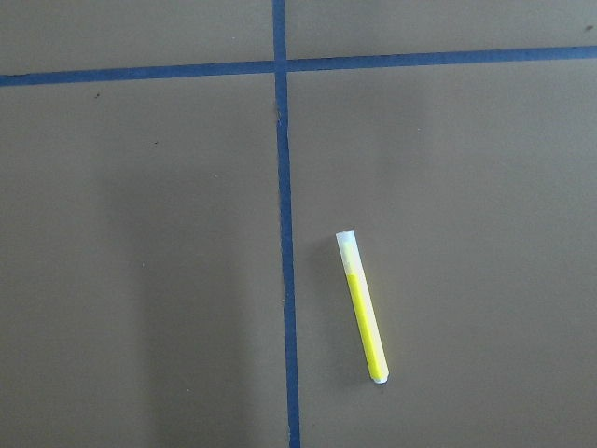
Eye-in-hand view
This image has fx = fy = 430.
(1) What's the range from the camera to pixel (326, 307)? Round it.
Solution: 37 cm.
(2) Depth reading at pixel (30, 281)? Round it.
Solution: 38 cm.
(3) Camera distance of pixel (63, 424)? Round it.
Solution: 38 cm.
